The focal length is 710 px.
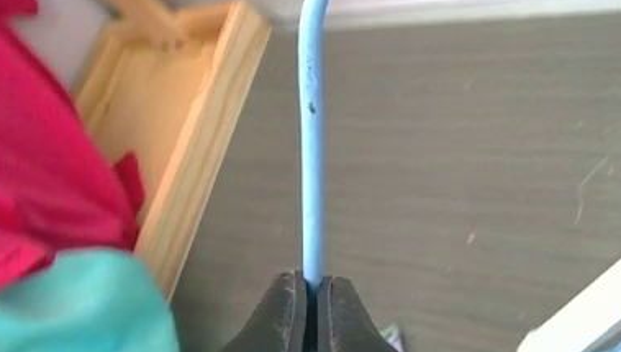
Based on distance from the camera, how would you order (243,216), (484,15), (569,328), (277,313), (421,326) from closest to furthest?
1. (277,313)
2. (569,328)
3. (421,326)
4. (484,15)
5. (243,216)

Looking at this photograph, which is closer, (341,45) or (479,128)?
(479,128)

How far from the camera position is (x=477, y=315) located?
50.9 centimetres

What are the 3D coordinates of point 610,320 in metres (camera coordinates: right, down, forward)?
(0.190, 0.091, 0.439)

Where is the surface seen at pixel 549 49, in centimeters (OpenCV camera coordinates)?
(19.8, -10.4, 58.6)

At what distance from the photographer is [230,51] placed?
29.34 inches

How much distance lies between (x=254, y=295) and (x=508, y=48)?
1.012 ft

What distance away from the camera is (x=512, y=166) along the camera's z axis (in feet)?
1.81

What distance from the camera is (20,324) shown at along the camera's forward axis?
0.45m

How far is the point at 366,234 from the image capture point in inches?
23.43

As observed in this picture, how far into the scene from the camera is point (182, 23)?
807mm

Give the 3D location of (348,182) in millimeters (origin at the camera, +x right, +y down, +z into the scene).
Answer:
(34, 6, 633)

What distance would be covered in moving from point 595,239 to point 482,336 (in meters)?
0.10

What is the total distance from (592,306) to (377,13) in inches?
15.06

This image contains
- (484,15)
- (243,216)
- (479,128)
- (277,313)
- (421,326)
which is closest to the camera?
(277,313)

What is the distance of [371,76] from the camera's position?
681mm

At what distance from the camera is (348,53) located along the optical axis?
0.71 metres

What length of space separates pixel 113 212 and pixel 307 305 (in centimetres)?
58.1

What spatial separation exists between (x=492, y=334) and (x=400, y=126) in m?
0.21

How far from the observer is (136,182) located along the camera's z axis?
76.8 cm

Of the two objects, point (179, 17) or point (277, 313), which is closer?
point (277, 313)

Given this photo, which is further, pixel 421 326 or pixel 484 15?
pixel 484 15

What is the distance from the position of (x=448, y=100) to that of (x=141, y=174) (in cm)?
35.1
